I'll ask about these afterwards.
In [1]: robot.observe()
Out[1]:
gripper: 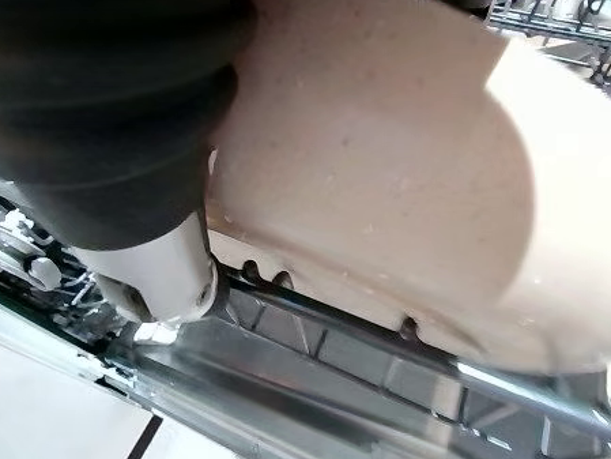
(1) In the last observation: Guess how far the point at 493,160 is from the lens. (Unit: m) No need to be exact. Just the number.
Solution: 0.08
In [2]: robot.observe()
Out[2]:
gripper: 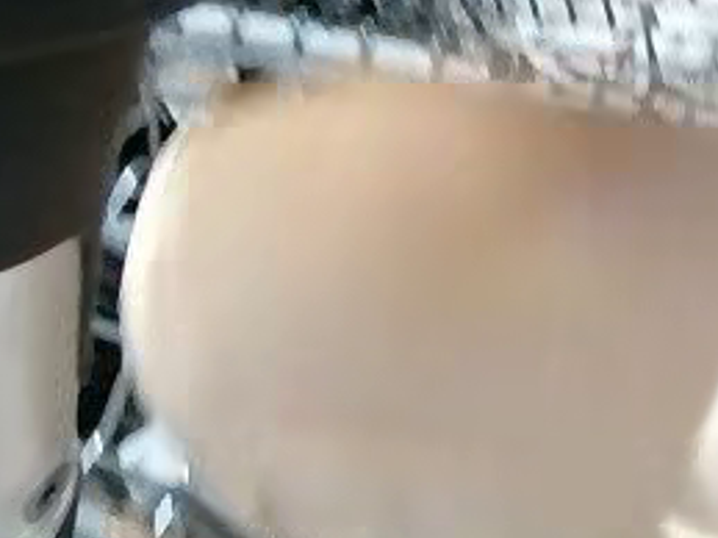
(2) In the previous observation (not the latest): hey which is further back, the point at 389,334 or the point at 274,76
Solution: point at 389,334
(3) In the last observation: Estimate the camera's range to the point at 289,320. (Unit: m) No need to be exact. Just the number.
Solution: 0.11
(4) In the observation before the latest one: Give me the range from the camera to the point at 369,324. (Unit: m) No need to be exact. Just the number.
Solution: 0.11
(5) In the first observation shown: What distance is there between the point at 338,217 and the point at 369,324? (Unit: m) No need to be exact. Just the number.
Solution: 0.04
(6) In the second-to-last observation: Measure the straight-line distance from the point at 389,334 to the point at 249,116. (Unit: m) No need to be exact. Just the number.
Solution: 0.06
